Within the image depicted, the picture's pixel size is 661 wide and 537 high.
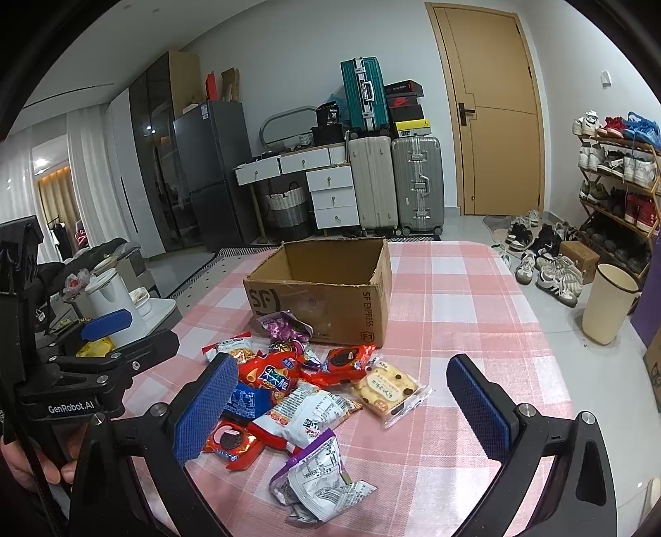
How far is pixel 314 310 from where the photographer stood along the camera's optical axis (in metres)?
0.375

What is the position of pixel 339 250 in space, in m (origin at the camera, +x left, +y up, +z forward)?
(0.005, 0.071, 0.499)

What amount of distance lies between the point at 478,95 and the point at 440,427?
2877mm

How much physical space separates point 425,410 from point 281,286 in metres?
0.265

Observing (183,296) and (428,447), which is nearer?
(428,447)

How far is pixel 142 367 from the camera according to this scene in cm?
12.3

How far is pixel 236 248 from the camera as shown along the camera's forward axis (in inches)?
97.19

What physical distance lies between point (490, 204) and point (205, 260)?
10.288ft

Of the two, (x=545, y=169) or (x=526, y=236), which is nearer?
(x=526, y=236)

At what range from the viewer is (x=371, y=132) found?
1816mm

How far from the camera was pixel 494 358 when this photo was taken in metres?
0.326

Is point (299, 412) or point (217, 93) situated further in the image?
point (217, 93)

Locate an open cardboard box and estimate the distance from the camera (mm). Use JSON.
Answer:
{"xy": [326, 298], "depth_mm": 357}

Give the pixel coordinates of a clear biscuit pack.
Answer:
(388, 393)

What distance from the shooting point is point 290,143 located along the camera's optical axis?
220.7cm

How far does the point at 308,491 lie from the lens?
0.163m

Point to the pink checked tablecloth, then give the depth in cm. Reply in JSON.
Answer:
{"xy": [467, 331], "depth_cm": 38.4}

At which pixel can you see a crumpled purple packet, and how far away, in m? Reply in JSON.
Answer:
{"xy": [314, 475], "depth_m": 0.175}

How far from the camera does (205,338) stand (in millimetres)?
482

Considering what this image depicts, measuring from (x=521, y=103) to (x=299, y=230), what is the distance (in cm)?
280.6

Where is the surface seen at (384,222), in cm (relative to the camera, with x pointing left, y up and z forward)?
(-36.1, 55.0, 211.8)
